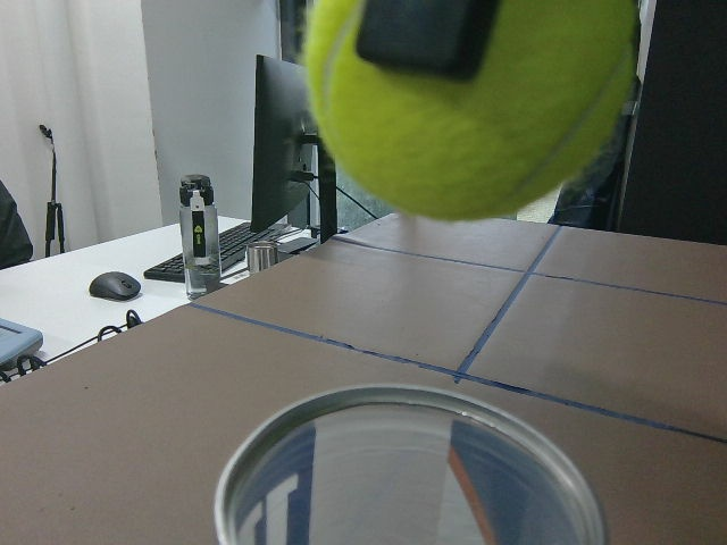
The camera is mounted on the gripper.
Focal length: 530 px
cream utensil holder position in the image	no cream utensil holder visible
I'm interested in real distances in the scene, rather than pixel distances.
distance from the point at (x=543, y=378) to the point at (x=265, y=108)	68.5cm
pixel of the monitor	(x=278, y=136)
